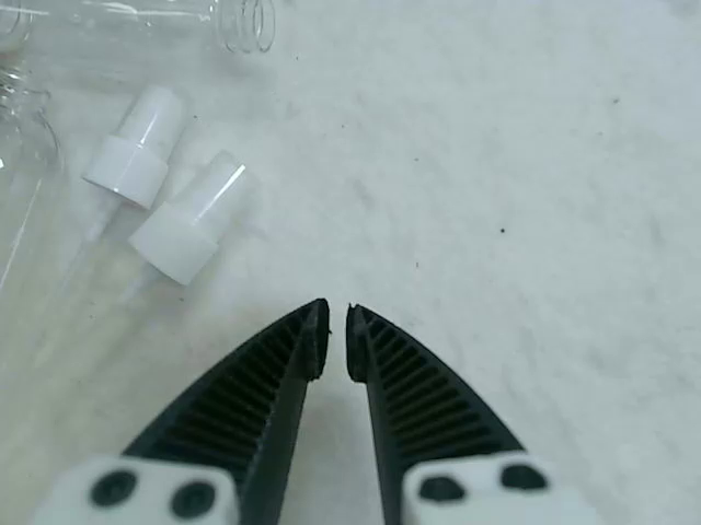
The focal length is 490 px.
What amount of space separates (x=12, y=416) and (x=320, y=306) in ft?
0.399

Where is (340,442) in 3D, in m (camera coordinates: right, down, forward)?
(-0.006, 0.055, 0.150)

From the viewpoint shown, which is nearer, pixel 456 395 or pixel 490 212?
pixel 456 395

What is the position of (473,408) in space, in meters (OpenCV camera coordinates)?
(0.021, 0.028, 0.094)

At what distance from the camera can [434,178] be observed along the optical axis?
16.3 centimetres

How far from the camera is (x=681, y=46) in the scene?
15.9 centimetres

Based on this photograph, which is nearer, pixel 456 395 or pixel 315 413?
pixel 456 395

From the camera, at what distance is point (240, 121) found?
0.179m

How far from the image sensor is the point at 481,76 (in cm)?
16.8

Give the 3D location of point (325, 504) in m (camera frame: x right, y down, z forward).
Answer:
(-0.011, 0.072, 0.147)

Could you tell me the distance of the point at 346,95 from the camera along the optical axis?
175mm

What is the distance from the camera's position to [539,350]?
0.482 feet

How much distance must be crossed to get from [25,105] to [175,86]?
0.064 meters

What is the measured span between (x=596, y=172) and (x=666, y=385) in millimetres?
66

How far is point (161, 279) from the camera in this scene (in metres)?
0.171

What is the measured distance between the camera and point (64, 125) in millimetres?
191

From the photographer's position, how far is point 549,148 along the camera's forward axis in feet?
0.521

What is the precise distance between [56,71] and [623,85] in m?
0.210

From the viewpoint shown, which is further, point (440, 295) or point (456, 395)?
point (440, 295)

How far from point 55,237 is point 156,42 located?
3.30 inches

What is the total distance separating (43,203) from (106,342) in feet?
0.199
